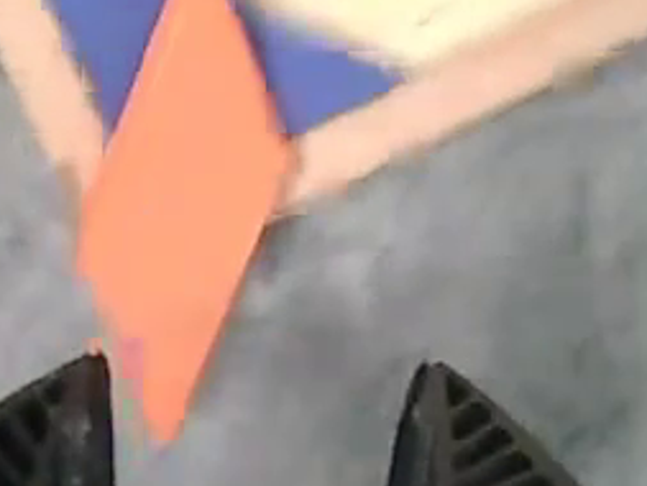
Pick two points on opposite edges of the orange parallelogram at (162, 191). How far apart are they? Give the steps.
Physical span ≈ 2.7 cm
Edges: (99, 165), (262, 233)
Apparent span = √((262 - 99)² + (233 - 165)²) = 177 px
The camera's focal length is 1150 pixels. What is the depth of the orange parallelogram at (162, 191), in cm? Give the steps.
Depth = focal length · physical span / apparent span = 1150 · 2.7 / 177 = 17.5 cm
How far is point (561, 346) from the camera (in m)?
0.209
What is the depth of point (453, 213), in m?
0.200
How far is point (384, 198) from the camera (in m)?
0.198
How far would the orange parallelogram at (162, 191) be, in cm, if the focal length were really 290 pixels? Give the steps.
Depth = focal length · physical span / apparent span = 290 · 2.7 / 177 = 4.4 cm
